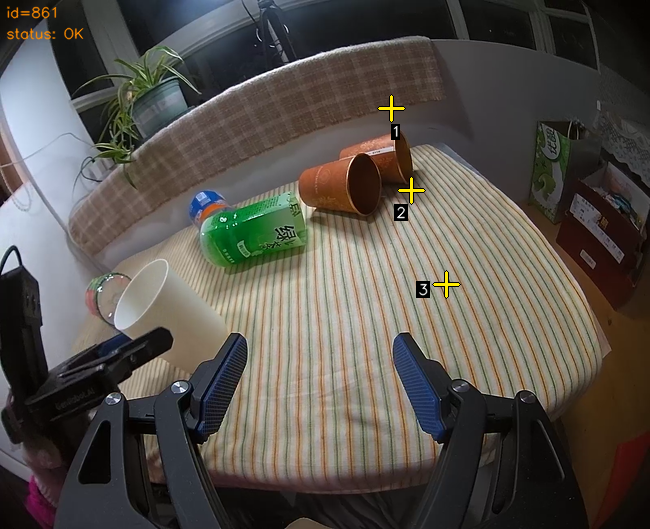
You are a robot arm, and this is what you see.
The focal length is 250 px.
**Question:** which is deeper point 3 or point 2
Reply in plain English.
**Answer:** In terms of distance to the camera, between point 3 and point 2 the larger belongs to point 2.

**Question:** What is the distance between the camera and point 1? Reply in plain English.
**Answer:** By my estimate, point 1 is 357 mm from the camera.

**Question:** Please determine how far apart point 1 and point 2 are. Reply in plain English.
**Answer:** Between point 1 and point 2, the distance is 193 mm.

